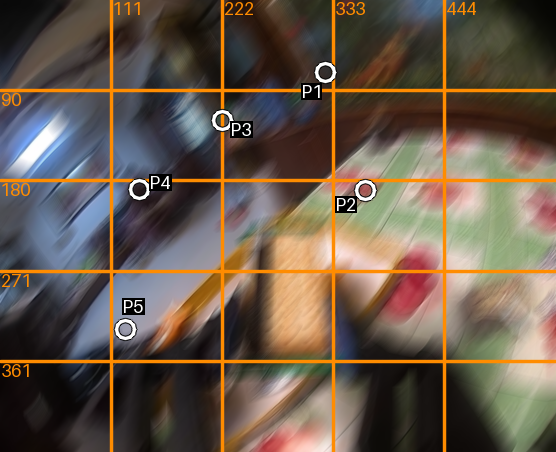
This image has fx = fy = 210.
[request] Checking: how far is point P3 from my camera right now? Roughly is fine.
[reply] 1.7 meters
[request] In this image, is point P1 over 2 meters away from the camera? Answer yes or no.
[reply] no
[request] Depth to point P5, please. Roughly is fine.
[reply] 1.7 meters
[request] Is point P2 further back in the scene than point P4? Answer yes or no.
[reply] no
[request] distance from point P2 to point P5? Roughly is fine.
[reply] 2.5 meters
